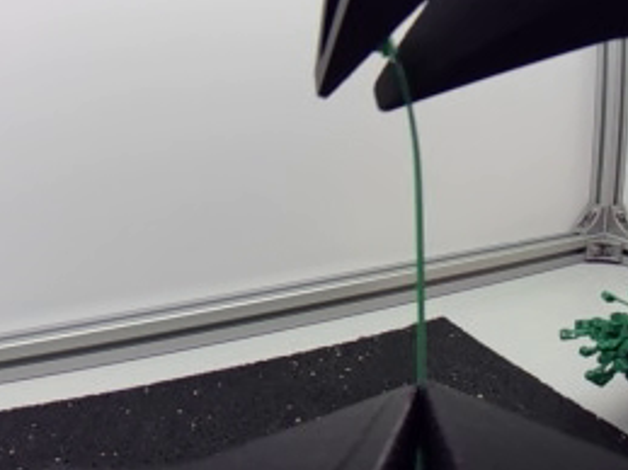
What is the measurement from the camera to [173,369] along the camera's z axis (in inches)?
20.37

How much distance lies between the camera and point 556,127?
28.53 inches

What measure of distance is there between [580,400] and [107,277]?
475 mm

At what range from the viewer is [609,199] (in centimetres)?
74.7

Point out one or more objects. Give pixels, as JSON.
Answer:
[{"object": "upright green cable tie", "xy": [420, 219]}]

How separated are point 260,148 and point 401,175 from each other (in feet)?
0.587

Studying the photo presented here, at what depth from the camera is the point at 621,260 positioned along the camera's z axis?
72.3 centimetres

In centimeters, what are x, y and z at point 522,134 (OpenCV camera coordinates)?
(28.2, -14.1, 70.7)

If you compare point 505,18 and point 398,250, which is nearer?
point 505,18

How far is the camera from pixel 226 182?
1.922 feet

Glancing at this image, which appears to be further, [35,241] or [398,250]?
[398,250]

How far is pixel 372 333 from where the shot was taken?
574 mm

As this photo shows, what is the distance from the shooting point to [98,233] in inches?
21.52

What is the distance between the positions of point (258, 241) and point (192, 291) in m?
0.092

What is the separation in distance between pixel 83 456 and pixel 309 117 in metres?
0.413

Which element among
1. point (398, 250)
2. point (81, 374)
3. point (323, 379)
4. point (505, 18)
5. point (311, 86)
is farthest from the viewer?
point (398, 250)

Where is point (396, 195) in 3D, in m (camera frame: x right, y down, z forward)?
(0.100, -0.049, 0.663)

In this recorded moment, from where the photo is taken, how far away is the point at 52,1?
47.1 cm
